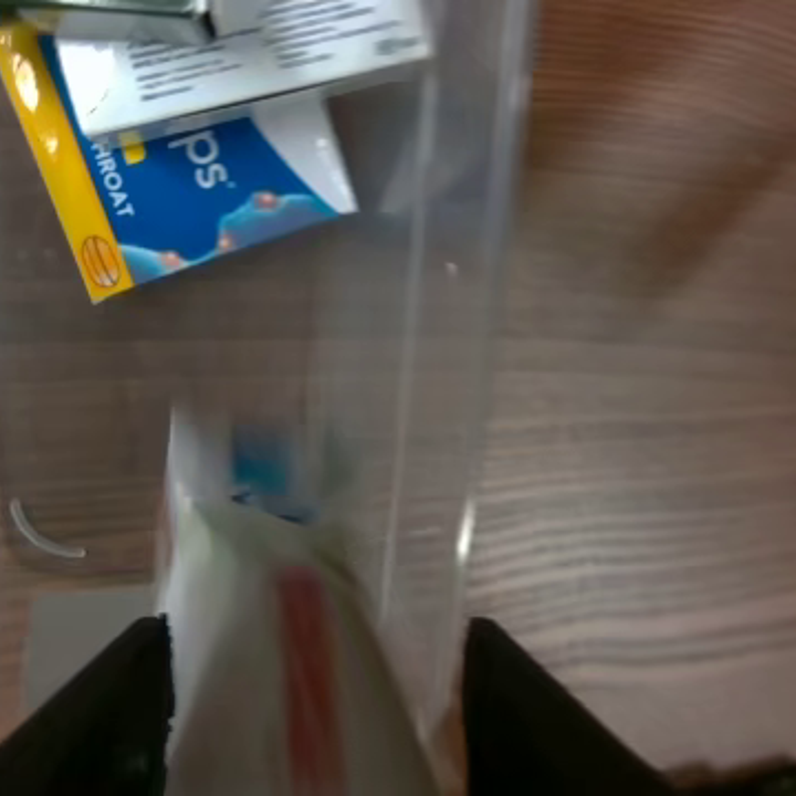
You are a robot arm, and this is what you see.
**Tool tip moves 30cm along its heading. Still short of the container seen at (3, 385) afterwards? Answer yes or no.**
no

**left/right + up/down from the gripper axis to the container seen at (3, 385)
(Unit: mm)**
left: 102mm; down: 25mm

